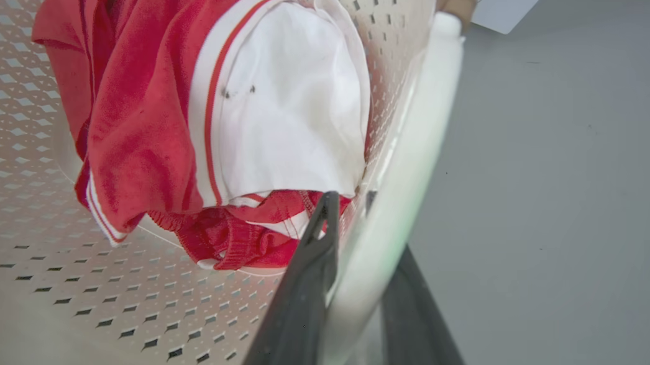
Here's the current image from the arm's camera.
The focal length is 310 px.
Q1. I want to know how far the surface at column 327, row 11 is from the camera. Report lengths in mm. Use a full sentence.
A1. The camera sees the surface at column 327, row 11 at a depth of 199 mm.

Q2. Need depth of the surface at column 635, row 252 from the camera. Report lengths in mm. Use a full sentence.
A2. The surface at column 635, row 252 lies at roughly 352 mm from the camera.

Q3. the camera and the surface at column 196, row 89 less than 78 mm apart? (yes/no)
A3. no

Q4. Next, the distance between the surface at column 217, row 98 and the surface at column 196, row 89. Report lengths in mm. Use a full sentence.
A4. The distance of the surface at column 217, row 98 from the surface at column 196, row 89 is about 13 mm.

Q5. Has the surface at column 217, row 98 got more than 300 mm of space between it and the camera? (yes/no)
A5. no

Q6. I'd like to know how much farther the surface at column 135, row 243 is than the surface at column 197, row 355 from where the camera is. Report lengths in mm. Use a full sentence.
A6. Depth-wise, the surface at column 135, row 243 exceeds the surface at column 197, row 355 by 59 mm.

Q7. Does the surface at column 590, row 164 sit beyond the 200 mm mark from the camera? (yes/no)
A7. yes

